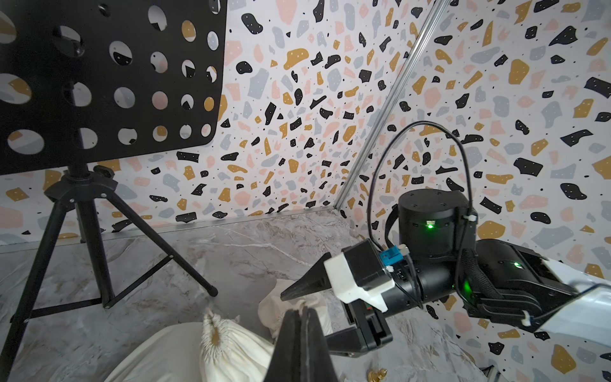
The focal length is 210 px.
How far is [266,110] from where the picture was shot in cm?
58.5

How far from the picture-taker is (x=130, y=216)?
324 millimetres

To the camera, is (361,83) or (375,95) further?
(375,95)

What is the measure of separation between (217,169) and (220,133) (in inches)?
3.91

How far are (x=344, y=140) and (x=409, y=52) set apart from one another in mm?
346

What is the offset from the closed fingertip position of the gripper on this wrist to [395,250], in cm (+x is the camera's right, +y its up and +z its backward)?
(9.5, 0.1, -12.2)

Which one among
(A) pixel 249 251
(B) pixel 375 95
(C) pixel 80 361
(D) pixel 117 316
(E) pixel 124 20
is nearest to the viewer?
(E) pixel 124 20

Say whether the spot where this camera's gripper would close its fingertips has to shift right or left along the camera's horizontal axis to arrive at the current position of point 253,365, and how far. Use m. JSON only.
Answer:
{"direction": "left", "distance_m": 0.054}

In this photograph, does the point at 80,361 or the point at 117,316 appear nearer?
the point at 80,361

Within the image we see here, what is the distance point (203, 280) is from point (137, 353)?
5.79 inches

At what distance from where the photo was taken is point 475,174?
2.114 ft

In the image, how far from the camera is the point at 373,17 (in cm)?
59.2

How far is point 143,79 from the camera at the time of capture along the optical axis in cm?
26.0

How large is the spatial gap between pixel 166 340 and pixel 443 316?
81.1 cm

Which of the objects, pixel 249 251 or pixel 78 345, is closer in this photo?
pixel 78 345

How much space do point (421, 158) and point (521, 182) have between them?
269 millimetres

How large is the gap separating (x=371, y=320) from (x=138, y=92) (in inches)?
14.33

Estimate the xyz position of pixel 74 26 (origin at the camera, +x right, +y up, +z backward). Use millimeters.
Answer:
(-207, 147, -195)

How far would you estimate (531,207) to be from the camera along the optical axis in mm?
559

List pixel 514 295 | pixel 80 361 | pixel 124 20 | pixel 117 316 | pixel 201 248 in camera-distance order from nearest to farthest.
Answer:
pixel 514 295 < pixel 124 20 < pixel 80 361 < pixel 117 316 < pixel 201 248

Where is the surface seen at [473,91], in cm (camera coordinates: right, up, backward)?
(50.8, 29.7, -63.1)

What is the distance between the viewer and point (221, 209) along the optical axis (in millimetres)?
695

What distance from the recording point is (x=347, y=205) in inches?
40.31

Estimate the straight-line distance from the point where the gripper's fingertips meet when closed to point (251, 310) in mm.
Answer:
473

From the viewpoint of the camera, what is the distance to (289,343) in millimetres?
72

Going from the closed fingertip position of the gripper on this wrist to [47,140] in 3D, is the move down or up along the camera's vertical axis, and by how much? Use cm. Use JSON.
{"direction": "up", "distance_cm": 10.4}

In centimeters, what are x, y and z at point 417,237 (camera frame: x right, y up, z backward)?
(12.0, -3.8, -22.3)
